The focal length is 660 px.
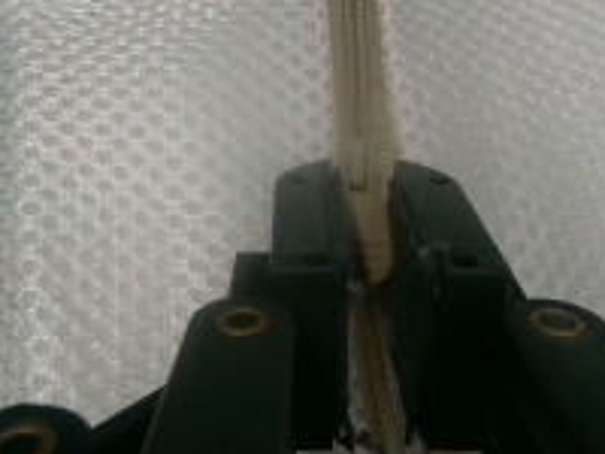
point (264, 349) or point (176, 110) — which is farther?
point (176, 110)

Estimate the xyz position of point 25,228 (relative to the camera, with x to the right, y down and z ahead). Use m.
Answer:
(-0.051, 0.000, 0.120)

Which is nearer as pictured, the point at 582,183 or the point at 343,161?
the point at 343,161

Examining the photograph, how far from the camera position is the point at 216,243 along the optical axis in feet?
0.377

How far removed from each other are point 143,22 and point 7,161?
0.038 meters

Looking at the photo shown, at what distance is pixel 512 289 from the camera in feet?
0.240

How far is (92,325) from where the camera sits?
11.6 cm

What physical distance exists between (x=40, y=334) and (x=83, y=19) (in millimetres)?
63

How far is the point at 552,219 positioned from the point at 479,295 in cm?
6.4

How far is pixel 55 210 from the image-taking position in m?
0.120

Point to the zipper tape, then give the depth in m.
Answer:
[352, 22], 0.133 m

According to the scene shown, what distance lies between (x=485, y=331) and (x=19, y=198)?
8.8 centimetres

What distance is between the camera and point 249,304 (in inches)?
2.87

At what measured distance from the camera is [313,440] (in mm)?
77

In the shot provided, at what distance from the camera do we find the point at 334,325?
7.5cm

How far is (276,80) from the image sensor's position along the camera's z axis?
125 millimetres

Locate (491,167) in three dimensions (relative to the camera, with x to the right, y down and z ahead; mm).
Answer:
(37, -12, 130)
